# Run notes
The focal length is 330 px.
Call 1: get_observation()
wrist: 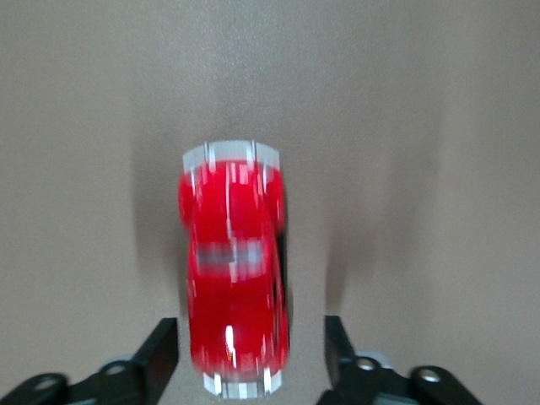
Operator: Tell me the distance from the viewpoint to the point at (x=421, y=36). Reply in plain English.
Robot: It's about 14.7 cm away.
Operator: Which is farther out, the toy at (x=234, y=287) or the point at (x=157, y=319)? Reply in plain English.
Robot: The point at (x=157, y=319) is farther.
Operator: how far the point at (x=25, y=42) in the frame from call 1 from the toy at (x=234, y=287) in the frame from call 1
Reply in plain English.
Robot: About 14.3 cm apart.
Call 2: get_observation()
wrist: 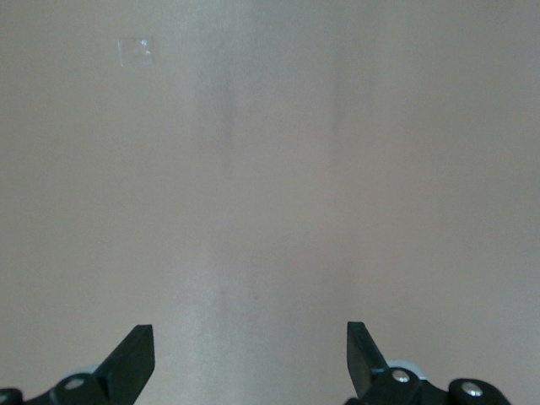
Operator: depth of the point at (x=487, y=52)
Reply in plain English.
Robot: Approximately 30.5 cm.
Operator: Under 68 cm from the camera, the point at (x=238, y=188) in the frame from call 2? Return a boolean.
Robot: true
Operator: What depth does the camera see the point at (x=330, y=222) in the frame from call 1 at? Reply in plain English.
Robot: The point at (x=330, y=222) in the frame from call 1 sits about 15.8 cm away.
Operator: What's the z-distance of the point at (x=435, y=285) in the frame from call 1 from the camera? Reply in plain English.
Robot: Looks like 16.3 cm.
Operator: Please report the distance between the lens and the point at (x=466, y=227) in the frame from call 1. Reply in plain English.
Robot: Estimated at 15.9 cm.
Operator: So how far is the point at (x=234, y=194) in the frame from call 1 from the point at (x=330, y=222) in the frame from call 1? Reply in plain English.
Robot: 5.4 cm or so.
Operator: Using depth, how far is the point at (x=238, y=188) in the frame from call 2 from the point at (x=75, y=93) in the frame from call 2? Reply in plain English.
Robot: It comes to 16.5 cm.
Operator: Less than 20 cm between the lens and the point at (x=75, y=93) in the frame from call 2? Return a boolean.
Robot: false
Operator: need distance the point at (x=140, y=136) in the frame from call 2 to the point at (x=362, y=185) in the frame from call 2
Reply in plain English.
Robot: 21.0 cm or so.
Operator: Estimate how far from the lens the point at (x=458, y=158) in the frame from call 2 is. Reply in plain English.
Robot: Somewhere near 31.7 cm.
